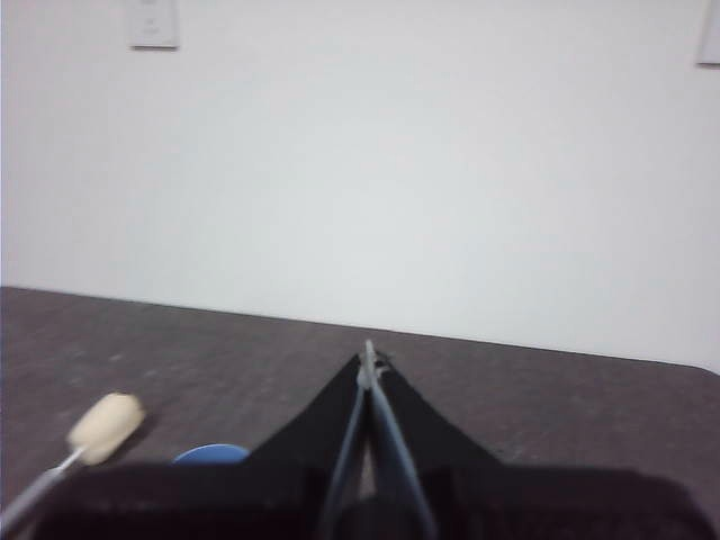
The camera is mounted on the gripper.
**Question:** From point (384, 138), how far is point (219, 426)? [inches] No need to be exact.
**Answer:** Point (219, 426) lies at a distance from point (384, 138) of about 19 in.

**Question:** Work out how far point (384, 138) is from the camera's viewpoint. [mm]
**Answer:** From the lens, point (384, 138) is about 806 mm away.

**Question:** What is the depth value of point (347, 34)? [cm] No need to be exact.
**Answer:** Point (347, 34) has a depth from the camera of 77 cm.

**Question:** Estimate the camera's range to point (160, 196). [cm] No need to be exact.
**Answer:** The camera is separated from point (160, 196) by 90 cm.

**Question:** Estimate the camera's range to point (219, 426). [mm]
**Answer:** From where the picture was taken, point (219, 426) is about 651 mm away.

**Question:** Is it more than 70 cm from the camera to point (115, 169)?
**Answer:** Yes

